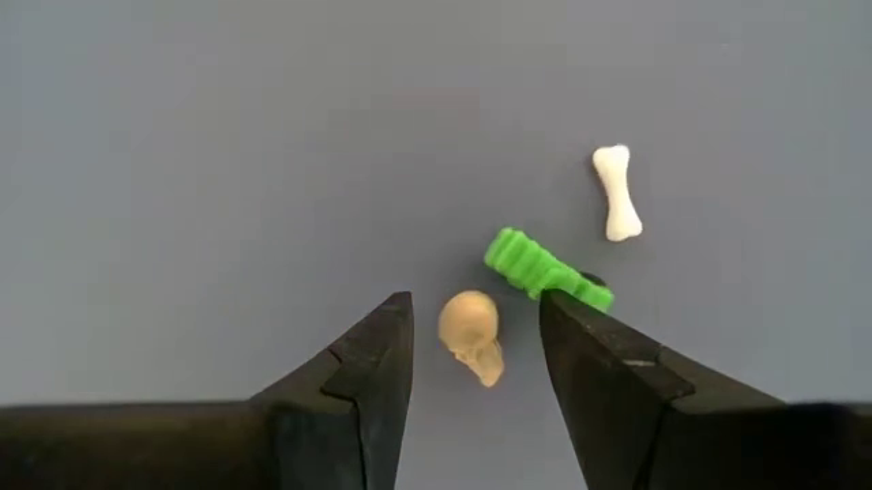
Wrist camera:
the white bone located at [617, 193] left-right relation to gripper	right
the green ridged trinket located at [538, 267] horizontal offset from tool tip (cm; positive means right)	+1.5
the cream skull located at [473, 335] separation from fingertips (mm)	5
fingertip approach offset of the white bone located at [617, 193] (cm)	2.1
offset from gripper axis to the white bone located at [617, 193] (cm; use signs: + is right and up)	(+3.9, +2.6)
